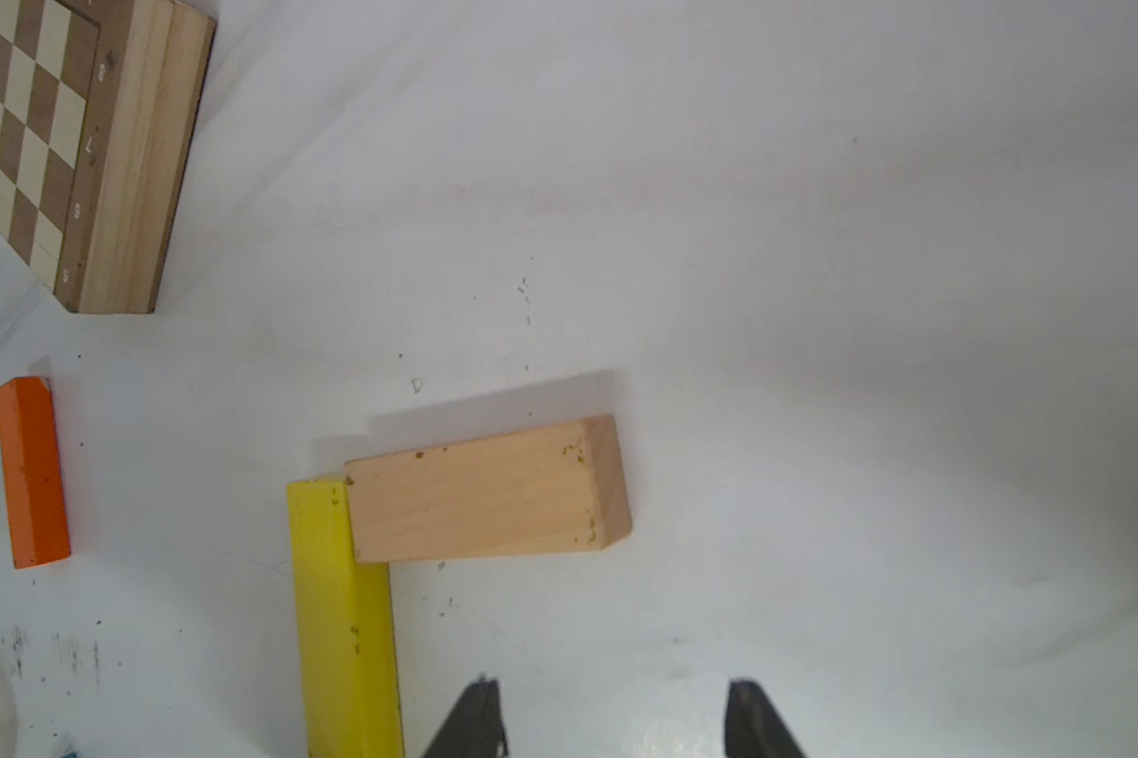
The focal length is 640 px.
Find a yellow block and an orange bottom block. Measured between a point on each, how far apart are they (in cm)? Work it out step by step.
Yellow block: at (339, 589), depth ≈ 19.3 cm
Orange bottom block: at (24, 396), depth ≈ 31.8 cm
Offset across the image ≈ 21.6 cm
Depth offset = 31.8 − 19.3 = 12.5 cm
Total distance = √(offset across the image² + depth offset²) = √(21.6² + 12.5²) = 25.0 cm
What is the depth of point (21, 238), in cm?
27.0
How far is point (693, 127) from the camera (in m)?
0.151
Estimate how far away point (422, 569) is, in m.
0.197
